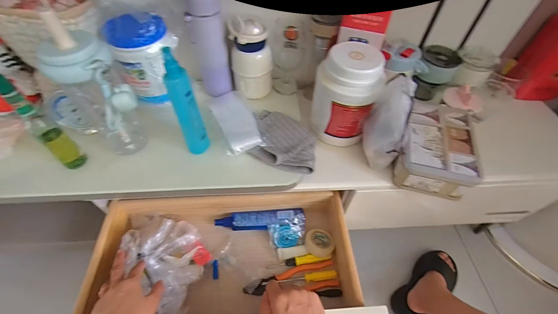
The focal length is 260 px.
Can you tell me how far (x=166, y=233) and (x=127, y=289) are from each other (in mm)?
152

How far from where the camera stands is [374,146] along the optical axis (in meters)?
0.500

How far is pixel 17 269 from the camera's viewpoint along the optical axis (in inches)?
37.88

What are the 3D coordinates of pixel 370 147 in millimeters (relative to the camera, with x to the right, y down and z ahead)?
(179, -19, 508)

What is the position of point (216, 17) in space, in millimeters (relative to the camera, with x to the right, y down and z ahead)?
(-120, -269, 500)

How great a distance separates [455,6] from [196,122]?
0.629m

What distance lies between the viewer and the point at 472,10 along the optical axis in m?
0.575

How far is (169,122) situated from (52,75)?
0.643 ft

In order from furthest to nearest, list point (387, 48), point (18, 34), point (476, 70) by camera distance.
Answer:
point (476, 70) > point (387, 48) > point (18, 34)

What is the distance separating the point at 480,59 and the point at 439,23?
0.422 ft

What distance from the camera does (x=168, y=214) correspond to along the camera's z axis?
598mm

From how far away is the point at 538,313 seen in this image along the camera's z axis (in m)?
0.746

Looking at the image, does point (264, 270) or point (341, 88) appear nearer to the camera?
point (341, 88)

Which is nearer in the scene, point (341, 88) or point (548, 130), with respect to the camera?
point (341, 88)

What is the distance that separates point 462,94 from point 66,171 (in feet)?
2.704

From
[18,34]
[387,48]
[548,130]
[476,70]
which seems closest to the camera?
[18,34]

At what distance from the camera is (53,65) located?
13.47 inches

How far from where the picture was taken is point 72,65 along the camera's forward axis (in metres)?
0.355

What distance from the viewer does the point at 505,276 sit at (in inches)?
31.75

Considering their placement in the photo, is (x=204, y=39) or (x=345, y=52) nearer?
(x=345, y=52)

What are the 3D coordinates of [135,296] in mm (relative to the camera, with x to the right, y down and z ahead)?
(-218, 211, 395)

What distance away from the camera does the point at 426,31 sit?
59.5cm

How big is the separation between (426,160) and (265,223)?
1.156 ft
